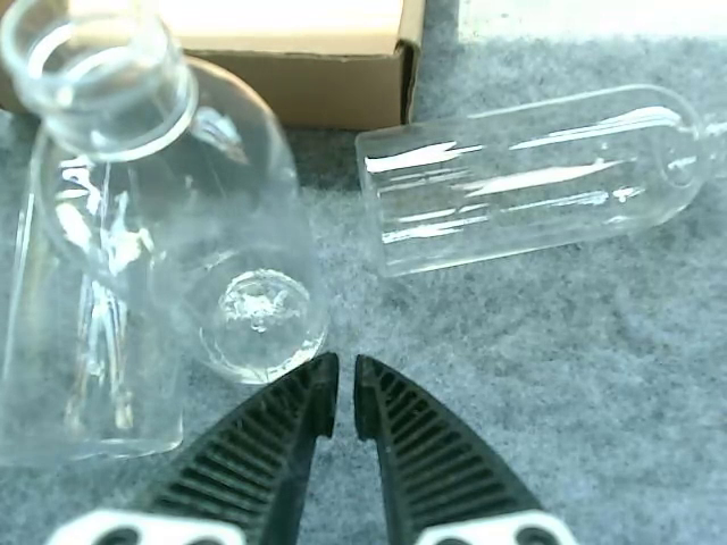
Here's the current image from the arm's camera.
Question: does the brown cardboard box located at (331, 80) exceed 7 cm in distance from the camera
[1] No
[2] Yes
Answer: 2

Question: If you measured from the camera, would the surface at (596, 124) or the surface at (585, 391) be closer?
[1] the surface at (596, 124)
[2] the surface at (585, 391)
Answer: 2

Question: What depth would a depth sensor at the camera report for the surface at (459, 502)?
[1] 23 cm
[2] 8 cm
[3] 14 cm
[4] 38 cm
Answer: 2

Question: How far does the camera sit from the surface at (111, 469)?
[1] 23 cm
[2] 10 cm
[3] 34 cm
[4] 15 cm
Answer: 4

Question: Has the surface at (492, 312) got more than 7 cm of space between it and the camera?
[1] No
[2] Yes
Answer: 2

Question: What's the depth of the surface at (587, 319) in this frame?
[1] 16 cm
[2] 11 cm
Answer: 1

